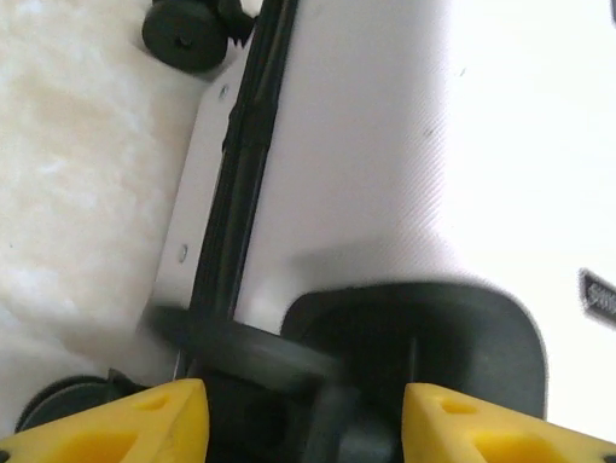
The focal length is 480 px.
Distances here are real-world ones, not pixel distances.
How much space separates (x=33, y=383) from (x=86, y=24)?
0.227m

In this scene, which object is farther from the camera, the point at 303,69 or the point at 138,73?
the point at 138,73

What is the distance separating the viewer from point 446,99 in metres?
0.147

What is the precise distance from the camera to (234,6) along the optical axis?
1.021 ft

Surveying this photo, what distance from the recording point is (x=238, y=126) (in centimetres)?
21.3

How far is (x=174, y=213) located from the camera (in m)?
0.293

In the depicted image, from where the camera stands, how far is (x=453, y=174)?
0.449 ft

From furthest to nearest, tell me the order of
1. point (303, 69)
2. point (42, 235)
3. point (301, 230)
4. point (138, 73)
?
point (138, 73)
point (42, 235)
point (303, 69)
point (301, 230)

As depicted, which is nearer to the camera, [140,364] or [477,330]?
[477,330]

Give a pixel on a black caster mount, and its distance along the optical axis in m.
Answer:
[285,386], 0.094 m

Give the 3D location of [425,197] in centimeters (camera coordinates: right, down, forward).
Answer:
(3.3, -0.9, 13.4)

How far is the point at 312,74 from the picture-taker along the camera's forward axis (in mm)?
194

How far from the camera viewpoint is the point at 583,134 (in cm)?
19.2

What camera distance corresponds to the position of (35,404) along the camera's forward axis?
235 mm

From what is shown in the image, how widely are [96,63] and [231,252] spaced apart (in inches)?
7.93

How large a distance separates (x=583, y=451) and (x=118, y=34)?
350 mm

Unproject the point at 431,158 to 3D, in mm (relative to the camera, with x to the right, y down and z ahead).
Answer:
(36, -21, 139)

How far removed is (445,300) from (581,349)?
0.199ft
